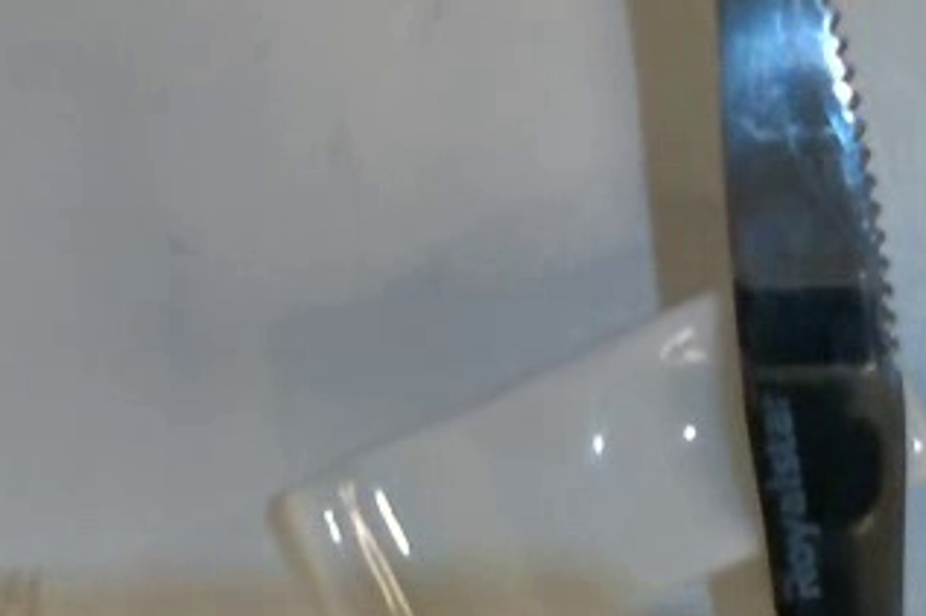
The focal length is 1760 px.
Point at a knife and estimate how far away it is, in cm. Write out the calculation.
Position in the image: (822, 459)
Edge pixels: (750, 438), (904, 421)
Apparent size = √((904 − 750)² + (438 − 421)²) = 155 px
True size ≈ 1.8 cm
Depth = focal length × true size / apparent size = 1760 × 1.8 / 155 = 20.4 cm
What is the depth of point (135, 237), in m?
0.23
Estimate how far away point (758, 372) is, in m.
0.21
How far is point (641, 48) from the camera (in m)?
0.23
